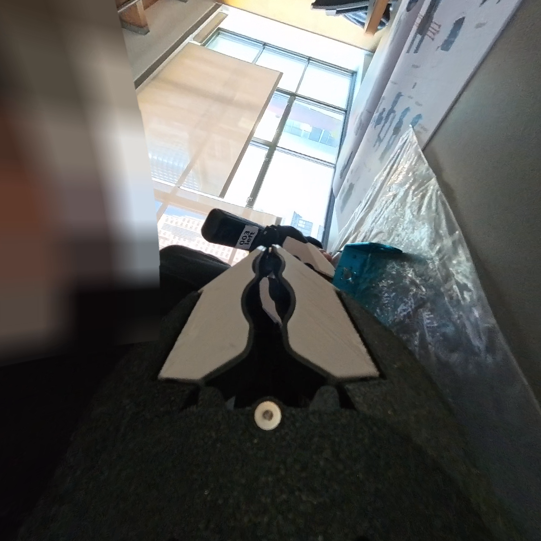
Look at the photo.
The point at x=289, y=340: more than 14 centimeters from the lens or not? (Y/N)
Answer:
N
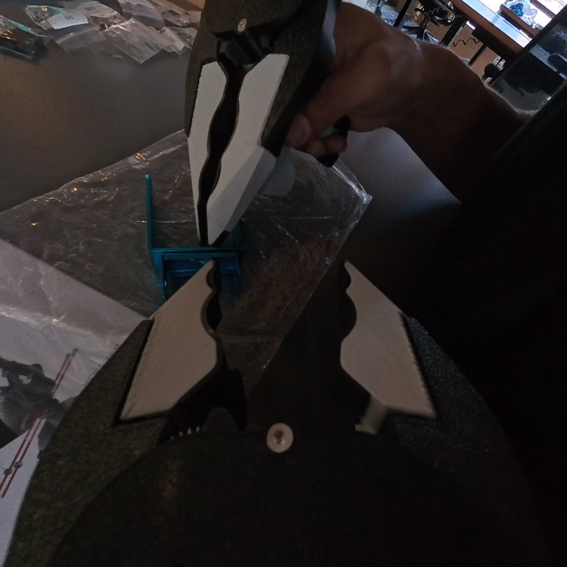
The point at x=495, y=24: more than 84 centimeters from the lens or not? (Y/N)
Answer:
Y
